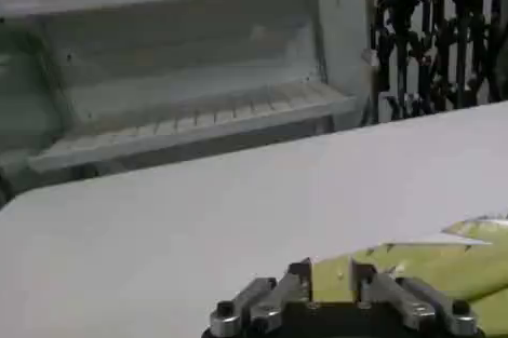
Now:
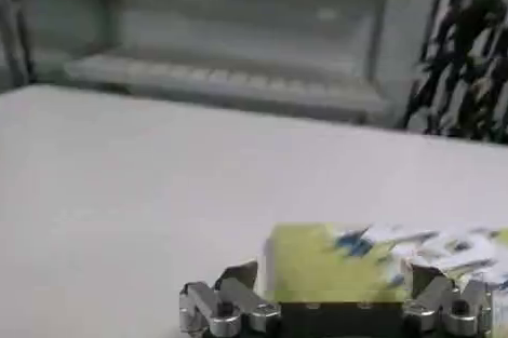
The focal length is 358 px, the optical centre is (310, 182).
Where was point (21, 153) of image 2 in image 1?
[49, 263]
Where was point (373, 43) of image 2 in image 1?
[317, 47]
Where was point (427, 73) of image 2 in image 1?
[377, 60]
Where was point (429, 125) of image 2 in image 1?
[394, 107]
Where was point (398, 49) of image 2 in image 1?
[345, 46]
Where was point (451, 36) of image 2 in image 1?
[388, 19]
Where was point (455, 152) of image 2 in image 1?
[439, 127]
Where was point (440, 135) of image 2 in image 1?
[408, 116]
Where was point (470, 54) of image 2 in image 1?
[411, 31]
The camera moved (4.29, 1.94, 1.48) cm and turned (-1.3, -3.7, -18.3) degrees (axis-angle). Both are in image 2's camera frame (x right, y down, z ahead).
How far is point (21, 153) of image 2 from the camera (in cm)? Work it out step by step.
Match in image 1: (49, 263)
Lens distortion: small
With the camera's turn undone = (49, 263) rotated by (1.3, 3.7, 18.3) degrees = (73, 173)
Parallax in x = 73 − 21 = 52 px
Pixels from centre = 73 − 310 = -237 px
Depth = (focal length × move right − pixels from centre × move ahead) ÷ parallax = (358 × 4.29 − (-237) × 1.48) ÷ 52 = (1535.82 − (-350.76)) ÷ 52 = 1886.58 ÷ 52 = 36.3 cm
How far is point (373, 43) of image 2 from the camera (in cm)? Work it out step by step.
Match in image 1: (317, 47)
Lens distortion: small
With the camera's turn undone = (317, 47) rotated by (1.3, 3.7, 18.3) degrees = (384, 50)
Parallax in x = 384 − 373 = 11 px
Pixels from centre = 384 − 310 = 74 px
Depth = (focal length × move right − pixels from centre × move ahead) ÷ parallax = (358 × 4.29 − 74 × 1.48) ÷ 11 = (1535.82 − 109.52) ÷ 11 = 1426.3 ÷ 11 = 129.7 cm
